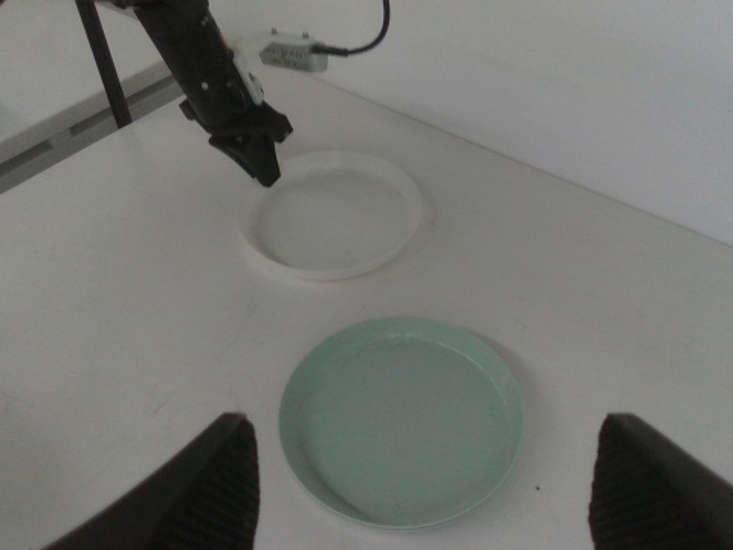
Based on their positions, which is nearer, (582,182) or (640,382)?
(640,382)

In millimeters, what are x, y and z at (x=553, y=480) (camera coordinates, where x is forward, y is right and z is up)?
(490, 133, -147)

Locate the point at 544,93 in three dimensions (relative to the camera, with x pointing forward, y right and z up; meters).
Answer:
(0.699, 0.180, 0.184)

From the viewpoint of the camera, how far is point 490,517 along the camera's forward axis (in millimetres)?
473

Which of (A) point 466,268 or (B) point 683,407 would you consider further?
(A) point 466,268

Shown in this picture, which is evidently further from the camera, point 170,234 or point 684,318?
point 170,234

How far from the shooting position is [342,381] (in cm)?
55.9

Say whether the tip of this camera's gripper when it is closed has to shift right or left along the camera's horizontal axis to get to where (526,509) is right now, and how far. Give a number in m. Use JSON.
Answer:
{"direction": "right", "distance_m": 0.100}

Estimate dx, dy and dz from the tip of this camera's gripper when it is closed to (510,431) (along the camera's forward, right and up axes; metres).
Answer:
(0.395, 0.098, -0.084)

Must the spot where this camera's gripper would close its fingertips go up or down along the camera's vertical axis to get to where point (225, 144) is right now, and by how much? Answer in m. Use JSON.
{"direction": "up", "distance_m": 0.154}

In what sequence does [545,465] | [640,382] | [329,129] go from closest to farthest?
[545,465] → [640,382] → [329,129]

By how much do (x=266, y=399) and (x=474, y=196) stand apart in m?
0.312

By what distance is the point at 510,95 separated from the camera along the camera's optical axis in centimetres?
72.6

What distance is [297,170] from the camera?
2.472 feet

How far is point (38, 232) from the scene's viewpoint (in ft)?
2.344

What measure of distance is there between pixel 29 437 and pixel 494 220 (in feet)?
1.483

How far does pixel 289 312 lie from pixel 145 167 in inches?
11.48

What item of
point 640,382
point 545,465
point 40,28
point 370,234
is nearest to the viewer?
point 545,465

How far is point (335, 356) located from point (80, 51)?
66.0 cm

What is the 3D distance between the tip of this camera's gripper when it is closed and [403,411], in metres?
0.424

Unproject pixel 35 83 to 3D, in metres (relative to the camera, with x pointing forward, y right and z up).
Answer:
(0.909, -0.428, 0.248)

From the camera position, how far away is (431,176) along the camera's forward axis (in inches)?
29.39

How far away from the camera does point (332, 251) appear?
0.665 m

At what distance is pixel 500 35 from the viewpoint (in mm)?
694

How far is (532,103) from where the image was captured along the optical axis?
71.4 centimetres

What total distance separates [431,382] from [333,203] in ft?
0.802

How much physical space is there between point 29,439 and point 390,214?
37.5cm
